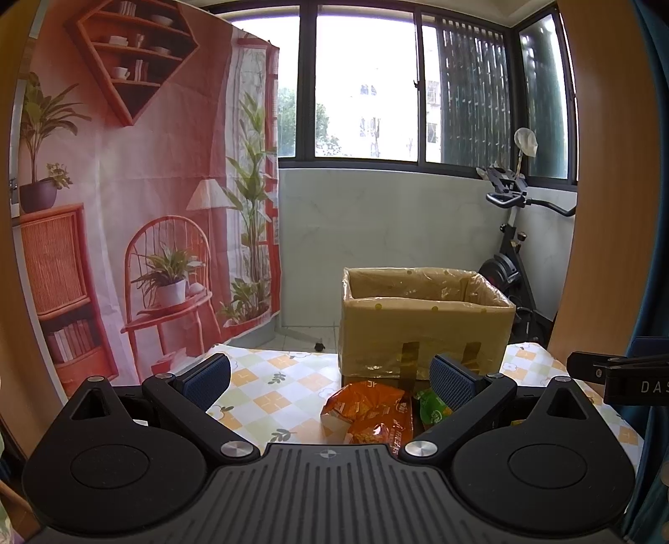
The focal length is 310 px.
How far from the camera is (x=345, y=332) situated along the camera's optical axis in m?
0.434

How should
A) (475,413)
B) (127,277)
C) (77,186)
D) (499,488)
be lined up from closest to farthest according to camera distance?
(499,488) → (475,413) → (77,186) → (127,277)

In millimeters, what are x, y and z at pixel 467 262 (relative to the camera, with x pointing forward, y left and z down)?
(1730, -812, -117)

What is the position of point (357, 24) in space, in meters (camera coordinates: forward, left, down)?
(1.481, -0.168, -1.664)

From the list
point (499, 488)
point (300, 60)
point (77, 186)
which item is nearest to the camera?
point (499, 488)

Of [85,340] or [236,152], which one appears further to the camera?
[236,152]

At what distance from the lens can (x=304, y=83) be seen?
1.532 metres

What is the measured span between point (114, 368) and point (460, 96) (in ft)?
7.267

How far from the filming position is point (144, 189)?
2.662 ft

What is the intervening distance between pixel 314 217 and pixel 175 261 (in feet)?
2.718

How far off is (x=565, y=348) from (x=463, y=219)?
3.976ft

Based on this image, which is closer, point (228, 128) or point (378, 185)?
point (228, 128)

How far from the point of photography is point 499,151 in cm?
165.5

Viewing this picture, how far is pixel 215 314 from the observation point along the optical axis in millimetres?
1162

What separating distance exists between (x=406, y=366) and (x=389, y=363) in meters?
0.026

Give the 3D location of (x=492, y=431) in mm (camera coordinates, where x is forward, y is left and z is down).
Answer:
(61, -38, 36)

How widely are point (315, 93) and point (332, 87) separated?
11.8cm

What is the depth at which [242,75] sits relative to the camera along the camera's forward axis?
1039mm

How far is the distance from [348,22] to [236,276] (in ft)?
5.703

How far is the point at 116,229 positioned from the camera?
74.7cm

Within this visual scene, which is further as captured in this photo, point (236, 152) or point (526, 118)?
point (526, 118)

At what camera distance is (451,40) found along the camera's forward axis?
4.794 ft

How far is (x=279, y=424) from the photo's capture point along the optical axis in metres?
0.446
